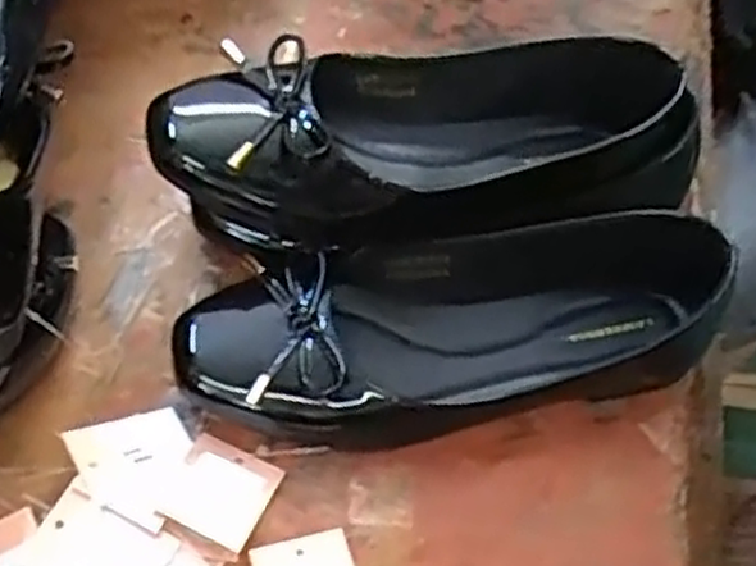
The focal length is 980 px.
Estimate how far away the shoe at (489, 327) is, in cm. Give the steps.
Edges: (172, 373), (731, 291)
Physical size across the view ≈ 23.8 cm
Size in pixels = √((731 − 172)² + (373 − 291)²) = 565 px
Distance = focal length × physical size / size in pixels = 980 × 23.8 / 565 = 41.3 cm
